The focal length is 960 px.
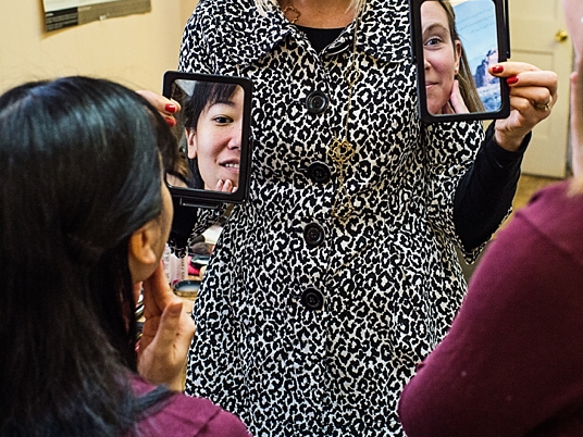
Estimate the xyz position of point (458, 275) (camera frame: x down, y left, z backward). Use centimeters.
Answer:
(9, -26, -150)

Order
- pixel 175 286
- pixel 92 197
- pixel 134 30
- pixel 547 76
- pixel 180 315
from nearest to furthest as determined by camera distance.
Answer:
pixel 92 197
pixel 180 315
pixel 547 76
pixel 175 286
pixel 134 30

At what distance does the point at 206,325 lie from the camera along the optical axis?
148 cm

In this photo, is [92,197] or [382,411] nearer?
[92,197]

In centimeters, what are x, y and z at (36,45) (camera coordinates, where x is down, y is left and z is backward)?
(-43, 63, -237)

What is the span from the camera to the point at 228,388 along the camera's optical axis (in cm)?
147

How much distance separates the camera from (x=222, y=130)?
4.67 ft

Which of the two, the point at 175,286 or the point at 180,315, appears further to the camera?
the point at 175,286

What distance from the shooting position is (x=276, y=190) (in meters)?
1.44

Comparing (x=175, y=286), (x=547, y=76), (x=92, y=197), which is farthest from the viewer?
(x=175, y=286)

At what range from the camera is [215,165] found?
4.69 ft

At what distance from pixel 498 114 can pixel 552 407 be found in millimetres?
685

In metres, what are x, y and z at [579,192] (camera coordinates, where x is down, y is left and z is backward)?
(-0.02, -0.22, -0.73)

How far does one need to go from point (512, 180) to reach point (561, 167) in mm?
3973

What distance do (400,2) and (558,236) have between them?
31.3 inches

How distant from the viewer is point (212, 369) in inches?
58.3

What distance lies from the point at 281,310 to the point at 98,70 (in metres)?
1.47

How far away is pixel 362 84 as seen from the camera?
1402mm

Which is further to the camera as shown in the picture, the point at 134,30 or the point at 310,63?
the point at 134,30

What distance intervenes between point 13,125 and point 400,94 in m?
0.69

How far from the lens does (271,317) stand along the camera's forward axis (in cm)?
144

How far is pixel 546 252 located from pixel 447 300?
2.45 ft

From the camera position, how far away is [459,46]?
1404 mm
